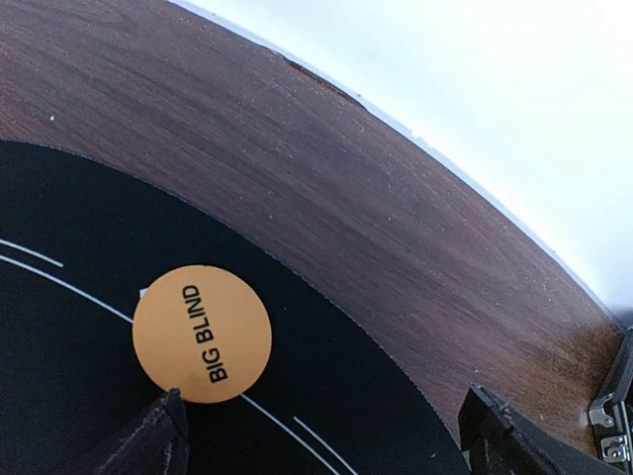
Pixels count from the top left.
**Question:** What's the distance to point (328, 128) from the camera position? Give it in cm. No need to be exact.
**Answer:** 19

**Question:** i need the depth for point (160, 207)
Give it in cm. No need to be exact.
**Answer:** 12

**Question:** Looking at this photo, what's the depth of point (530, 316)? Give it in cm. No need to be exact.
**Answer:** 20

**Question:** When you look at this picture and think about how far things are from the camera, which would you say is nearer, point (228, 272) or point (478, 435)?
**Answer:** point (478, 435)

**Question:** Point (70, 253) — depth? Give it in cm. No need to be exact.
**Answer:** 10

**Question:** What's the camera depth reading for point (331, 67)? Give it in cm. No need to be exact.
**Answer:** 22

**Question:** Judging from the image, how far is point (160, 207) from point (478, 435)? Give it in cm. No need to be exact.
**Answer:** 14

